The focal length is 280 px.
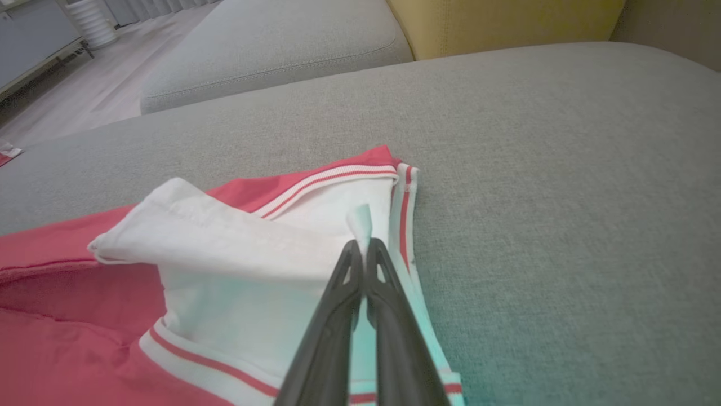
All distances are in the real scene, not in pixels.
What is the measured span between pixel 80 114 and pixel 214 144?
75.48 inches

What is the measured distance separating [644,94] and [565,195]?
169mm

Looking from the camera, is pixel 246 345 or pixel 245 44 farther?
pixel 245 44

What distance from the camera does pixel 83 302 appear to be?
165mm

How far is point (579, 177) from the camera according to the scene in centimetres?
17.9

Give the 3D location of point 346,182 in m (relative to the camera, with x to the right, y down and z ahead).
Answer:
(-0.009, -0.025, 0.164)

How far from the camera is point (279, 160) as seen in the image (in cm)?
22.7

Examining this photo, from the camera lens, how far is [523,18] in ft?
1.32

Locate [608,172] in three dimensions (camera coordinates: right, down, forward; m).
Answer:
(0.165, -0.036, 0.180)

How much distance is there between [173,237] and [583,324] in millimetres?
197

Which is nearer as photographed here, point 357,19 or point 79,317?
point 79,317

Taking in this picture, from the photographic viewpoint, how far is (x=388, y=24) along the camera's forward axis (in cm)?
54.6

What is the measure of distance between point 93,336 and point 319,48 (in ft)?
1.73

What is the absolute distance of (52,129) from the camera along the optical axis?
1.41 meters

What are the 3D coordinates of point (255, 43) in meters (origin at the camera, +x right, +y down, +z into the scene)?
(-0.205, -0.355, 0.530)

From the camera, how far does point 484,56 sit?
323mm

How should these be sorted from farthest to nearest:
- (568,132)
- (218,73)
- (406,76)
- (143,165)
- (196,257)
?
(218,73) → (406,76) → (143,165) → (568,132) → (196,257)

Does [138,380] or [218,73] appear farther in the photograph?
[218,73]

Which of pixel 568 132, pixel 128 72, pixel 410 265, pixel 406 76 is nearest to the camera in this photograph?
pixel 410 265

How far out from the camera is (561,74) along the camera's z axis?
0.27 metres

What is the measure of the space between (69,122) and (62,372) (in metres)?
2.01

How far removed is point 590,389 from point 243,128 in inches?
12.36

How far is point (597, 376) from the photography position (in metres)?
0.12
